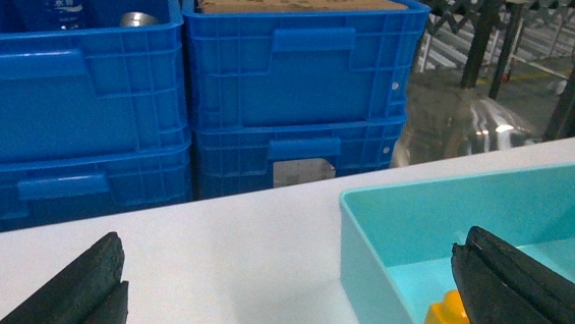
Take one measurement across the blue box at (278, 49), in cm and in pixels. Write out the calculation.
Real size ≈ 30.7 cm
Edges: (188, 51), (415, 47)
Apparent size = √((415 - 188)² + (51 - 47)²) = 227 px
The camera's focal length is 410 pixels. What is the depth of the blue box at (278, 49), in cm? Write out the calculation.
Distance from the camera = focal length × real size / apparent size = 410 × 30.7 / 227 = 55.4 cm
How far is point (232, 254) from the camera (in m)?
0.44
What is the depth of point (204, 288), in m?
0.40
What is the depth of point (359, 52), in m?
0.54
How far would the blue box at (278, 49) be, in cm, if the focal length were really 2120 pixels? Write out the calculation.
Distance from the camera = focal length × real size / apparent size = 2120 × 30.7 / 227 = 286.7 cm
